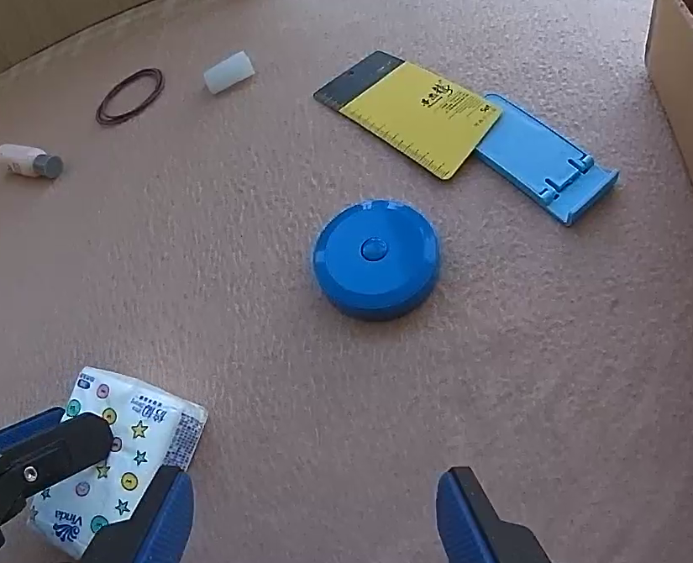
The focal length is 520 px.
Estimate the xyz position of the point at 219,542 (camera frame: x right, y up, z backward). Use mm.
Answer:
(-47, -97, -173)

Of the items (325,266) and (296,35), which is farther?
(296,35)

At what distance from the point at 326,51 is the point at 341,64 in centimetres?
1.9

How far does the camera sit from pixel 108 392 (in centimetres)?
18.3

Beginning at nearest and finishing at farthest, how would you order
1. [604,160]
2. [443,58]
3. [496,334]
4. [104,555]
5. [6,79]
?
[104,555], [496,334], [604,160], [443,58], [6,79]

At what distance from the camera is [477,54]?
10.35 inches

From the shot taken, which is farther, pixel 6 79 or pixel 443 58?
pixel 6 79

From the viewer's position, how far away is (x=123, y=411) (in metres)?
0.18

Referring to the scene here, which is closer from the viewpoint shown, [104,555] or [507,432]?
[104,555]

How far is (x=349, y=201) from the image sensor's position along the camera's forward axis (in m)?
0.23

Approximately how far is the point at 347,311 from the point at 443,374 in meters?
0.04

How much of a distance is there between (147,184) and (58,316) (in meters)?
0.09

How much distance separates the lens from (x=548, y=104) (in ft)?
0.77

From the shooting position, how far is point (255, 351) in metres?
0.21

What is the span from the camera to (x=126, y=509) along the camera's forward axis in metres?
0.16

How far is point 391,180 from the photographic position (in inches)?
9.18

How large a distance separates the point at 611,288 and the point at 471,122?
0.10 meters

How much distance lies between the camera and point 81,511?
6.33 inches

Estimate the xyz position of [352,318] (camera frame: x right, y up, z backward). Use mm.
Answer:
(2, -14, -205)

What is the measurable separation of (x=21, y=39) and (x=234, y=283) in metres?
0.42

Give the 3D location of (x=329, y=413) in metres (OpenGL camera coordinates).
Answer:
(-0.006, -0.049, -0.188)

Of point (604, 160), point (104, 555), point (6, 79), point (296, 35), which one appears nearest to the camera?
point (104, 555)

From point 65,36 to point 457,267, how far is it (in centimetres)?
45.3
